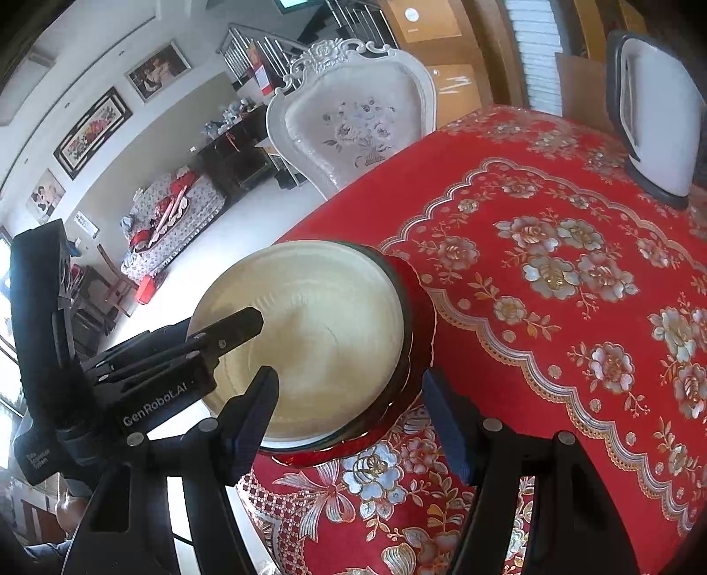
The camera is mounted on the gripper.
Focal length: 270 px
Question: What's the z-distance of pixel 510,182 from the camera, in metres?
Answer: The depth is 0.297 m.

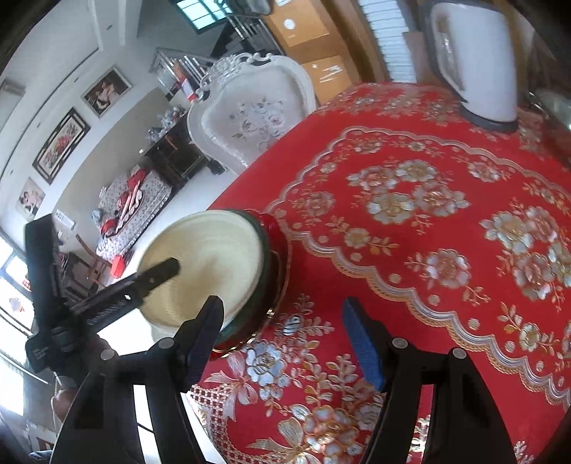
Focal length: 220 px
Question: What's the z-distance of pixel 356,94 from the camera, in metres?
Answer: The depth is 0.492 m.

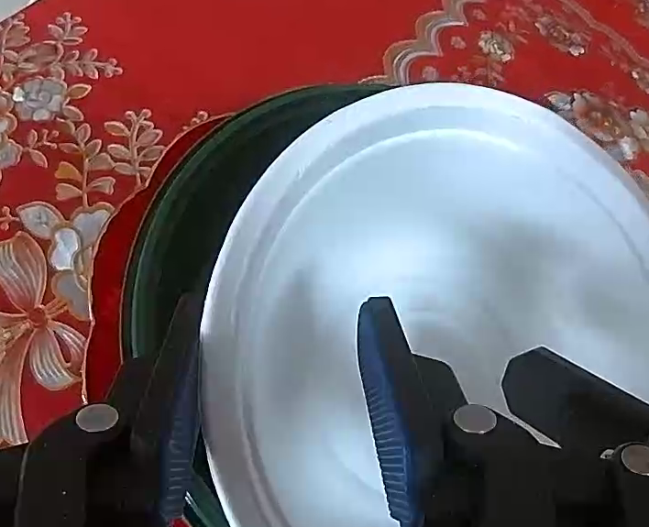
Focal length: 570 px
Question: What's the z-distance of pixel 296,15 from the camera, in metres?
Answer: The depth is 0.308 m.

